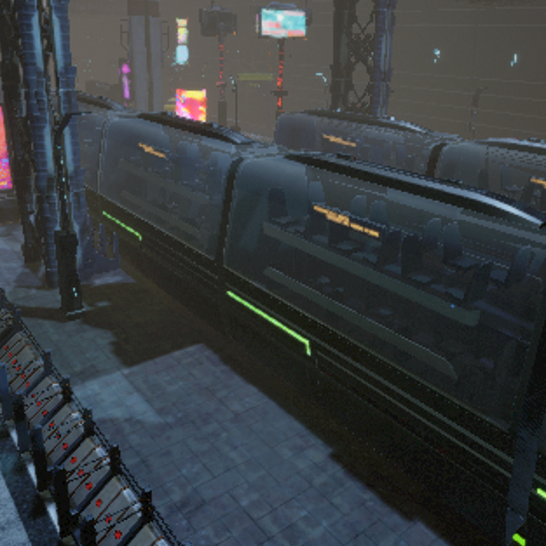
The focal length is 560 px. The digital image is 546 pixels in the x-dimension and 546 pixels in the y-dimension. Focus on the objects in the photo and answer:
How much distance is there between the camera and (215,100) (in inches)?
2313

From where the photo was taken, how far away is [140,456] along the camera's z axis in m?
11.1

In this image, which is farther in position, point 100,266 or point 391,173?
point 100,266

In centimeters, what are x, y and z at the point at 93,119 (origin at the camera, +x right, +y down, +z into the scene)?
(-767, -672, 2416)

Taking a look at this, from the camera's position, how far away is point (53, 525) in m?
9.70

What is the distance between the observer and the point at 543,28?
95.3 feet

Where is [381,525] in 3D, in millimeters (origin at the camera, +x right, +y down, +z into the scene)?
(1817, 4102, 9529)

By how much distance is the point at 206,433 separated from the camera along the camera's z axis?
11708mm

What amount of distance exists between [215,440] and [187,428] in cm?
71

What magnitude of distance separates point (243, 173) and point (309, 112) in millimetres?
9644

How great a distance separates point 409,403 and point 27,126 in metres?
13.8

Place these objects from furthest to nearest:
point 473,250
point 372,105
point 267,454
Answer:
point 372,105 → point 473,250 → point 267,454

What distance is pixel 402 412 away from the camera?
999cm

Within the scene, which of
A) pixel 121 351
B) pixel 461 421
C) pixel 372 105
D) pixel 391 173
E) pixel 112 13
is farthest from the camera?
pixel 112 13

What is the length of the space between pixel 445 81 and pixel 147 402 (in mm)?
30582

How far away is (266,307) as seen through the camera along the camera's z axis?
12.9 m

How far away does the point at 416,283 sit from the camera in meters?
9.70

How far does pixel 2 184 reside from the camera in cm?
3018

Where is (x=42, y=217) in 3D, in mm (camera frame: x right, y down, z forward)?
(-6786, -1750, 17085)

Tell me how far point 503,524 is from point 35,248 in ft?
54.7

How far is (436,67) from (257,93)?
21.0 m

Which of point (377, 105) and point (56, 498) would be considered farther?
point (377, 105)
